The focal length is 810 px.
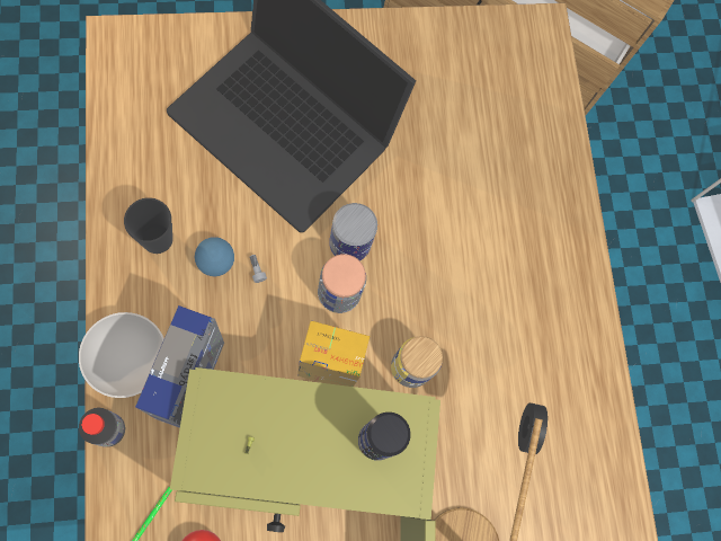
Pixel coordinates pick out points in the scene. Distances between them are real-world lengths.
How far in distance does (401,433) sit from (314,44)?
728mm

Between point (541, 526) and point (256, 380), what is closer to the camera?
point (256, 380)

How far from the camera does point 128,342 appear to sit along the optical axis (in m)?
1.345

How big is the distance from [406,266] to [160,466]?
53.0 cm

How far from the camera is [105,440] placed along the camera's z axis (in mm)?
1226

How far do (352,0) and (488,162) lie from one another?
1.229m

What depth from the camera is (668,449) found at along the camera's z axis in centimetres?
223.1

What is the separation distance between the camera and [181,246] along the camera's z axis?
1.400 metres

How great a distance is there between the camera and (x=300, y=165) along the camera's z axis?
144.7 cm

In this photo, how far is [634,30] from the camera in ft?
6.362

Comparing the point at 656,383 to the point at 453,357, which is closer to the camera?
the point at 453,357

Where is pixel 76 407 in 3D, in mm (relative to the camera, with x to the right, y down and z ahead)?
(-746, 359, 2115)

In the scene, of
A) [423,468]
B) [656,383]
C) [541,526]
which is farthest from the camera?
[656,383]

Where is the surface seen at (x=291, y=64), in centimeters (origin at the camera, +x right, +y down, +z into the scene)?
(-12.8, -37.9, 149.2)

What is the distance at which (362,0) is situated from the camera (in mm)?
2515

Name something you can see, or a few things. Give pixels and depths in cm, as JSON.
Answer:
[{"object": "can", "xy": [353, 230], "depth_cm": 132.0}, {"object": "box", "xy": [332, 355], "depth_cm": 121.2}, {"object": "laptop", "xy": [296, 107], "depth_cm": 147.6}, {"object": "bottle", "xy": [101, 427], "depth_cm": 120.2}]

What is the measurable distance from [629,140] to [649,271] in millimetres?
411

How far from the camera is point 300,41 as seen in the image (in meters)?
1.416
